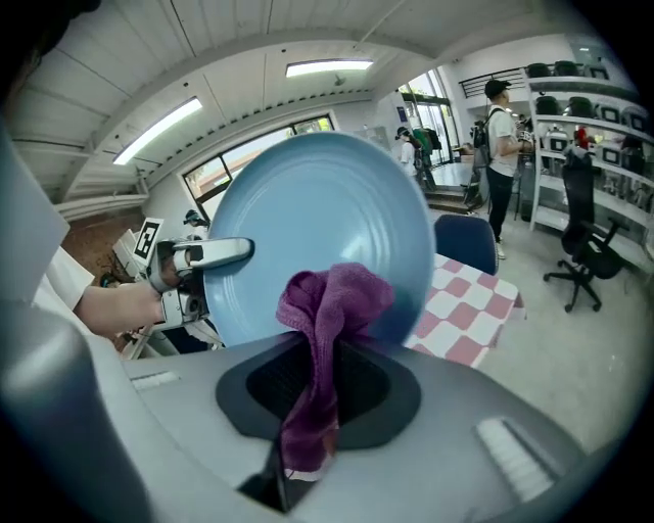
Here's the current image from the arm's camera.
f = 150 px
the cloth at [332, 297] z distance from camera (mm):
78
range the cloth at [332, 297] to the plate at [317, 215] (mm):
84
distance from camera to the plate at [317, 215] (mm):
137
the point at [407, 189] or the point at [290, 391] farther away:
point at [407, 189]
excess range of the point at [318, 145] relative to the point at [416, 208] (mm):
34
measured depth of the point at [363, 242] (mm):
122
the point at [336, 229]/the point at [246, 157] closer to camera:
point at [336, 229]
